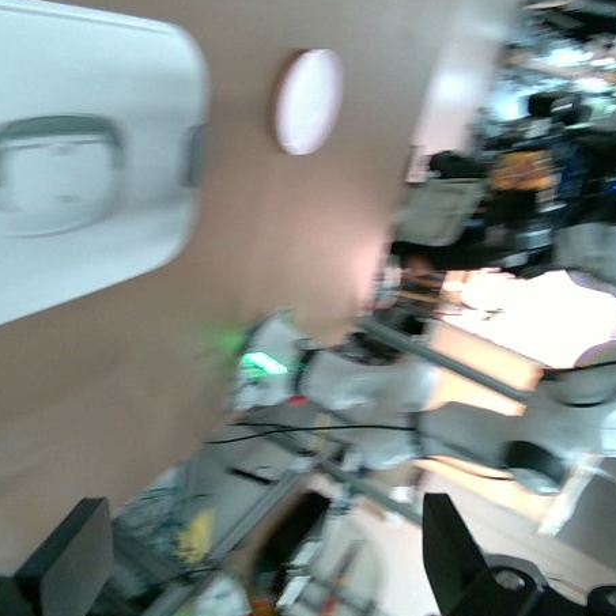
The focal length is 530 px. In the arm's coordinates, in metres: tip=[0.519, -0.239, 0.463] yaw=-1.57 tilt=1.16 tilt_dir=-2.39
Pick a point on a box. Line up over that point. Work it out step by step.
Box: at (14, 177)
Going straight down, the gripper lands: left of the picture
Gap right in the picture ≈ 0.116 m
Gap up in the picture ≈ -0.056 m
Picture right, in the arm's axes = (cos(yaw), sin(yaw)) = (cos(-1.57), sin(-1.57)) = (0.001, -1.000)
Picture up, in the arm's axes = (-sin(yaw), cos(yaw)) = (1.000, 0.001)
Move = gap right · picture right + gap up · picture up = 0.116 · (0.001, -1.000) + (-0.056) · (1.000, 0.001) = (-0.056, -0.116) m
New position = tip + move = (0.519, -0.239) + (-0.056, -0.116) = (0.463, -0.355) m
Distance to move = √((-0.056)² + (-0.116)²) = 0.129 m
Lined up already (within 0.02 m)? 0.129 ≥ 0.02, so no
